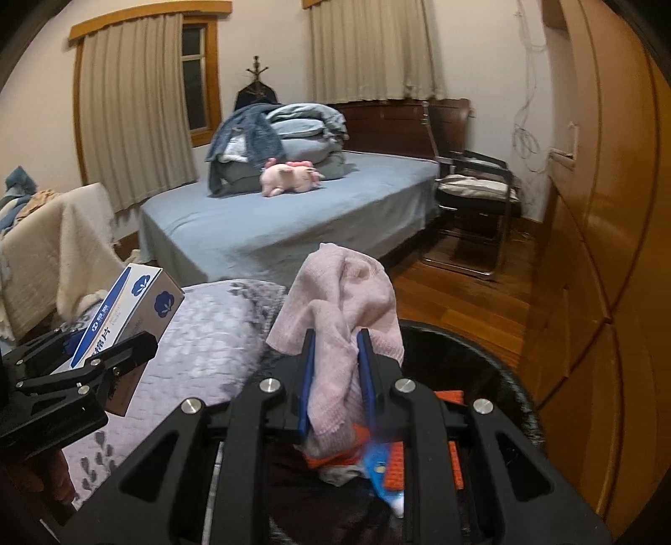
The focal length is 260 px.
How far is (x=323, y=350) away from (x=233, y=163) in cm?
148.2

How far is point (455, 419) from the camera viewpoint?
6.6 centimetres

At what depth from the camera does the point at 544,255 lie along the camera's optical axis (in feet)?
3.354

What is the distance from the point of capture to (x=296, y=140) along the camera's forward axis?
4.172ft

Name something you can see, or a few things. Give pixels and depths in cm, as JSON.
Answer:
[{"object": "black bin", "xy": [482, 361], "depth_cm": 28.1}, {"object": "crumpled pink cloth", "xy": [348, 302], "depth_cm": 13.9}]

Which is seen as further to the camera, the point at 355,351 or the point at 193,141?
the point at 193,141

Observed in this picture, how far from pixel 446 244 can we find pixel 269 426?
5.792ft

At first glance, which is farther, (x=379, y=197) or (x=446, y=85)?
(x=446, y=85)

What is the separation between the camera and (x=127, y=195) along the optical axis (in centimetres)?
175.0

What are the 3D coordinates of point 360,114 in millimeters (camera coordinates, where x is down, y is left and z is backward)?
(-1608, -230, -2206)

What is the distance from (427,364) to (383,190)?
1.042 metres

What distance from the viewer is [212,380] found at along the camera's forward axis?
0.951 ft

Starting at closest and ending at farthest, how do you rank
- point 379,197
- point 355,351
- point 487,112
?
point 355,351 → point 379,197 → point 487,112

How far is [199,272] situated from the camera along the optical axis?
2.284ft

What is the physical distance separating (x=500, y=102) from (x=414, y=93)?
2.525ft

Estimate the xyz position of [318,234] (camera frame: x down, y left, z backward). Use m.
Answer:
(-0.144, 0.065, -0.919)

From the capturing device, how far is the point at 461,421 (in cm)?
6.6

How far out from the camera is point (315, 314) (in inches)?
5.00
